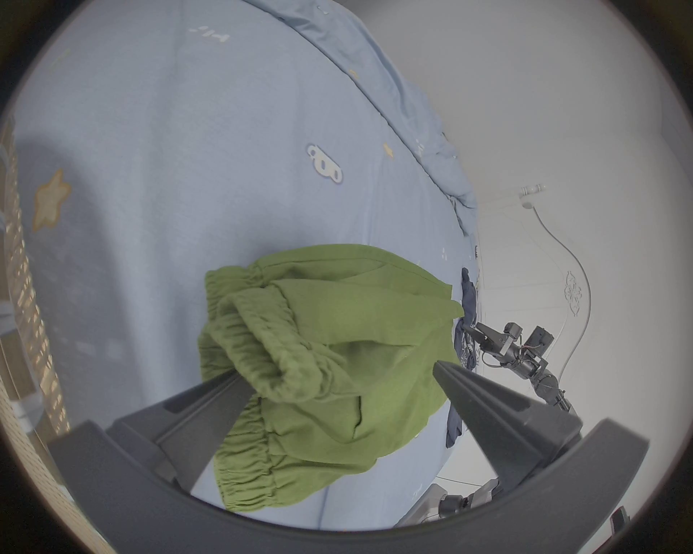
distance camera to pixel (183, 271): 0.087m.
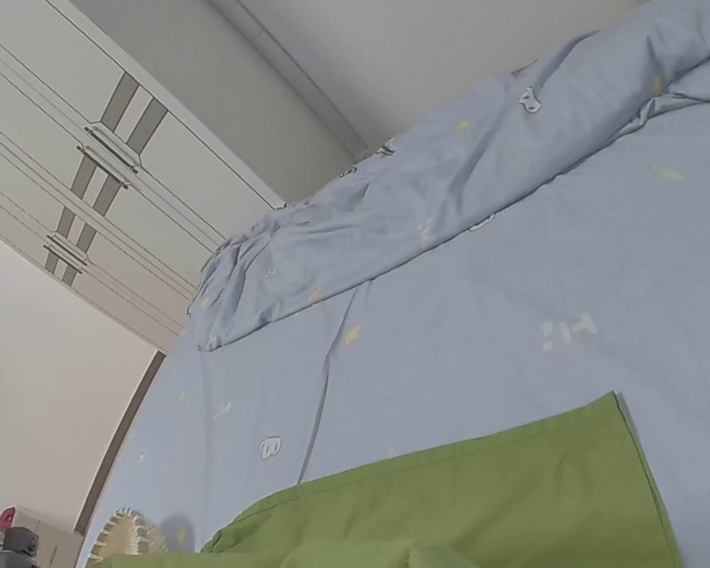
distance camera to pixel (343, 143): 1.667m.
